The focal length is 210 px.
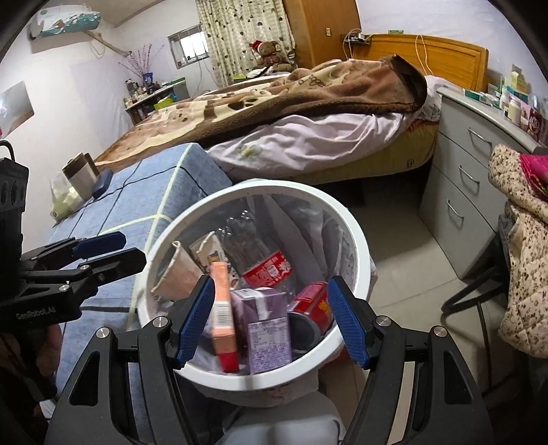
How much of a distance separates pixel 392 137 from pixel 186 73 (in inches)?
104.93

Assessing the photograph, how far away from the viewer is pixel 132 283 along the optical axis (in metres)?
0.208

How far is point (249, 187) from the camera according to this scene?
0.272 m

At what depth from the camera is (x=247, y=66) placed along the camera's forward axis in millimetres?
2006

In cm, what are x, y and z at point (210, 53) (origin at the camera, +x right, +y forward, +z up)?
(-69.4, 182.2, 209.6)

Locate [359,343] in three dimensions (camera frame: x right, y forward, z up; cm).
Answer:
(3.6, 6.8, -4.5)

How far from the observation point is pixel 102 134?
1.490 m

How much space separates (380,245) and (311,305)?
2.179 ft

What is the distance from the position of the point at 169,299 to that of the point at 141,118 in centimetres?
270.9

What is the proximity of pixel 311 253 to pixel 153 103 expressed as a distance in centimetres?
276.0

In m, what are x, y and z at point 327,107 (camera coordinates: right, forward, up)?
(0.184, 0.557, 0.369)

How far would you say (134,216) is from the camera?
1.000 feet

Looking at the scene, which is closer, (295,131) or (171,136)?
(295,131)

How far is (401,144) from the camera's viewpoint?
0.555 m

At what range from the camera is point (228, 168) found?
0.575 metres

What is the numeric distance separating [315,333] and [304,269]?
0.152 metres

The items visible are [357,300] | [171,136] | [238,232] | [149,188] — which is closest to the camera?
[357,300]

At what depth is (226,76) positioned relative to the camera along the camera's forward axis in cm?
205.8

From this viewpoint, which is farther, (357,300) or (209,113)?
(209,113)

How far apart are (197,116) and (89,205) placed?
685 millimetres

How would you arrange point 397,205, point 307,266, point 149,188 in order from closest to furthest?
1. point 307,266
2. point 149,188
3. point 397,205

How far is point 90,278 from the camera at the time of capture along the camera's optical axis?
9.1 cm

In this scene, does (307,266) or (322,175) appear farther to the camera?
(322,175)
